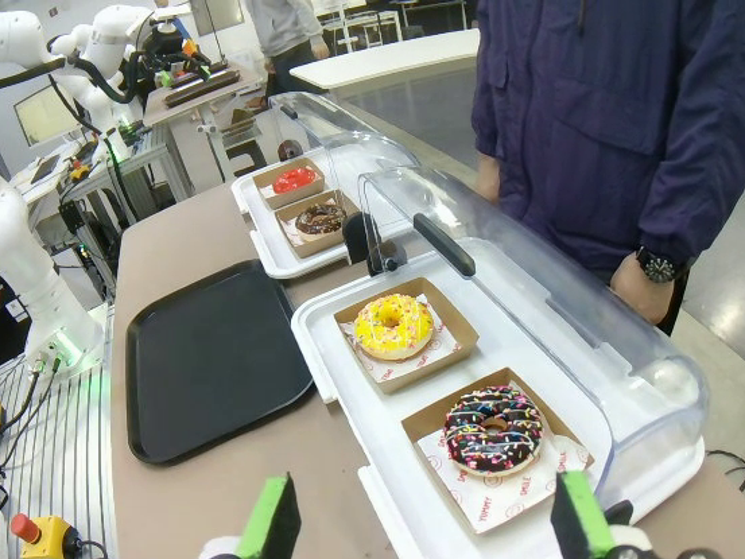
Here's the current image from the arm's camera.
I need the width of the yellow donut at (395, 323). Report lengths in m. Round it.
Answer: approx. 0.09 meters
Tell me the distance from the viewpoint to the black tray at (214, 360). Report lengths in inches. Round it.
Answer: approx. 27 inches
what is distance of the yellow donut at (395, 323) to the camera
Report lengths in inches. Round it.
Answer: approx. 23 inches
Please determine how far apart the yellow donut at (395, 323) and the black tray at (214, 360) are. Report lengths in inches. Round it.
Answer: approx. 11 inches
